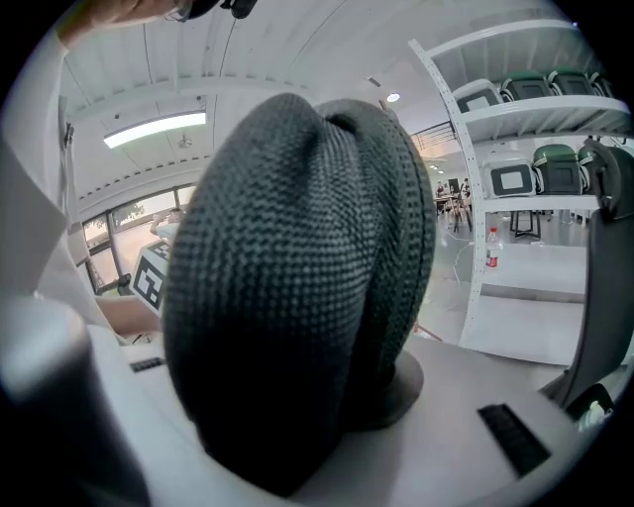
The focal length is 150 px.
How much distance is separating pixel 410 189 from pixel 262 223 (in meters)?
0.082

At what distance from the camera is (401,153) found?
0.073 meters

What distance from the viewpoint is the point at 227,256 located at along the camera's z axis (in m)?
0.055

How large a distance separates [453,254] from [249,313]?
2.406m

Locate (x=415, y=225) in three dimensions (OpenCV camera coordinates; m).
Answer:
(0.057, -0.014, 0.077)

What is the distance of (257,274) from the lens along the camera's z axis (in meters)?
0.058

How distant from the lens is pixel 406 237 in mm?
77

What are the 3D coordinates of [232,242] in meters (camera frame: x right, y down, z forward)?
(-0.035, -0.003, 0.056)

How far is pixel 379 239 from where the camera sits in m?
0.083

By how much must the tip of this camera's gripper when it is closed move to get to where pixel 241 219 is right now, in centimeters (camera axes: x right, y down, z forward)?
(-2.4, -6.5, -5.0)

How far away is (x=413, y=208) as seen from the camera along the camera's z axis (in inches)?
2.98

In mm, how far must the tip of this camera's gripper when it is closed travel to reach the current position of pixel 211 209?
95

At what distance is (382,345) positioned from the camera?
0.082 metres

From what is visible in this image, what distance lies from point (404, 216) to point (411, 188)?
0.69 inches

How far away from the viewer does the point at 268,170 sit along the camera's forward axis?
60 millimetres

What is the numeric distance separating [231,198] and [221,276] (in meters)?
0.033

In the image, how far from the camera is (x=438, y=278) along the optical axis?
1.275 metres

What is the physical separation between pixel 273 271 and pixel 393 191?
0.077 m

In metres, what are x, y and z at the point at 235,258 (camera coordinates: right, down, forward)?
(-0.034, 0.004, 0.056)
